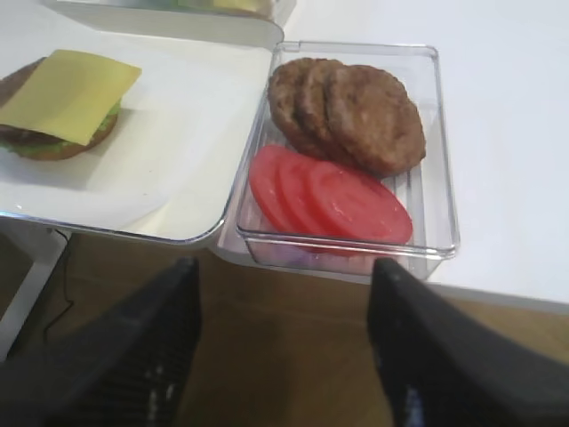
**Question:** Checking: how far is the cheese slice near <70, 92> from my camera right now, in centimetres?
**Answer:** ~33.6 cm

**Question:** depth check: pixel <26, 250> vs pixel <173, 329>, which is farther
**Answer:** pixel <26, 250>

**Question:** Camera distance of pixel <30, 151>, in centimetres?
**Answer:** ~33.3 cm

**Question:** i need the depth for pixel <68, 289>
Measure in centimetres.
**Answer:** ~125.8 cm

